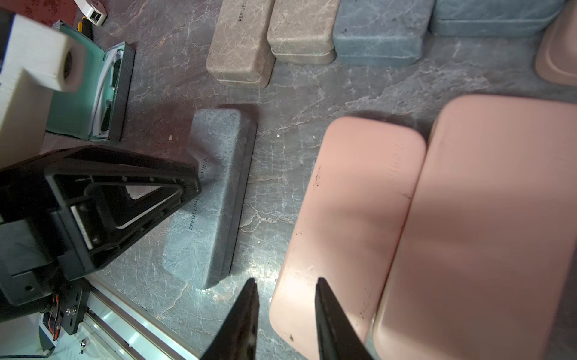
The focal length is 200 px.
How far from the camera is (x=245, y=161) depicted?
0.681ft

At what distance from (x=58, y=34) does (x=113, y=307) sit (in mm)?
321

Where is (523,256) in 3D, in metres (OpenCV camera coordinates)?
(0.122, 0.038, 0.103)

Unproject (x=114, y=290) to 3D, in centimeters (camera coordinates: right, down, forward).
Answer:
(-24.4, 15.3, 29.0)

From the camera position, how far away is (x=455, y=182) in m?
0.12

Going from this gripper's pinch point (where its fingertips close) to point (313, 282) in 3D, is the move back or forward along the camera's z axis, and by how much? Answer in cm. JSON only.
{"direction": "forward", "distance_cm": 5.0}

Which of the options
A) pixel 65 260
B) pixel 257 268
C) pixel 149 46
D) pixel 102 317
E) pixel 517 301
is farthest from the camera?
pixel 149 46

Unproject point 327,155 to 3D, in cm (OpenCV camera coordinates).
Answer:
(3.2, -1.5, 15.3)

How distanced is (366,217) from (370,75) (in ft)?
0.39

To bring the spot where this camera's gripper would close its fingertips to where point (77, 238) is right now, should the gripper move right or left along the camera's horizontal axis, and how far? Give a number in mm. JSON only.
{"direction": "left", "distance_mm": 123}

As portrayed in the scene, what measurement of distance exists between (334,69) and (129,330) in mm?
387

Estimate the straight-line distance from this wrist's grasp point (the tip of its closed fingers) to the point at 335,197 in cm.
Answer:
7.3

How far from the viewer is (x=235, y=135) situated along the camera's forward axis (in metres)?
0.19

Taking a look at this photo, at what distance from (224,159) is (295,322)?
5.45 inches

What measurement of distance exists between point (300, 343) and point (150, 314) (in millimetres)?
216

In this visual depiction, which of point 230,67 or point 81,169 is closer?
point 81,169

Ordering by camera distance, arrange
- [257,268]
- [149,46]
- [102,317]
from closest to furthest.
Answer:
[257,268], [102,317], [149,46]

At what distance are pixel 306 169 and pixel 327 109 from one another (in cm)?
5.6

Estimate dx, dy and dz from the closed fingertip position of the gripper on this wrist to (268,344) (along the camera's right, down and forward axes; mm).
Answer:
(-15, 93, 89)

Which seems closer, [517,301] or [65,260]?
[517,301]

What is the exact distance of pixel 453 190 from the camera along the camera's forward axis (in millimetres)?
119

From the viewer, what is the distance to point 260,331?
19.0 cm

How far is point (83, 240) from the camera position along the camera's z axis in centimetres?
12.0

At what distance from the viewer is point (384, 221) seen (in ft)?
0.43

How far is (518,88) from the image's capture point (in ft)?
0.44

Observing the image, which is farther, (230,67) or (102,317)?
(102,317)

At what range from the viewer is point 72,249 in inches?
4.77
